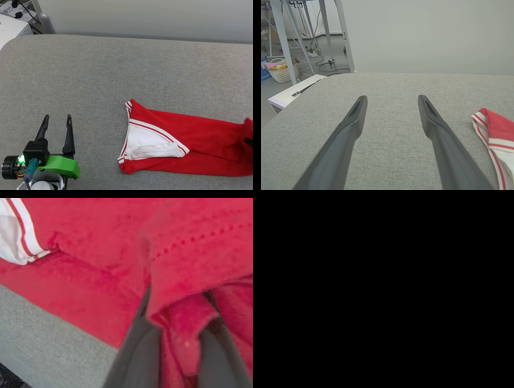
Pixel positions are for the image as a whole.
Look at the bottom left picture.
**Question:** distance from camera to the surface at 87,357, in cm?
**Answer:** 22.7

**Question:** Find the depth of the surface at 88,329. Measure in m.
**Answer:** 0.216

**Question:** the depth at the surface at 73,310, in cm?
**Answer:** 22.2

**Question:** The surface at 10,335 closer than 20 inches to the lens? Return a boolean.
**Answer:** true

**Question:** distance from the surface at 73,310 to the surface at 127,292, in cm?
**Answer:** 4.9

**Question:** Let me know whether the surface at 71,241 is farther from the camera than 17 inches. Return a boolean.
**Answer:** false

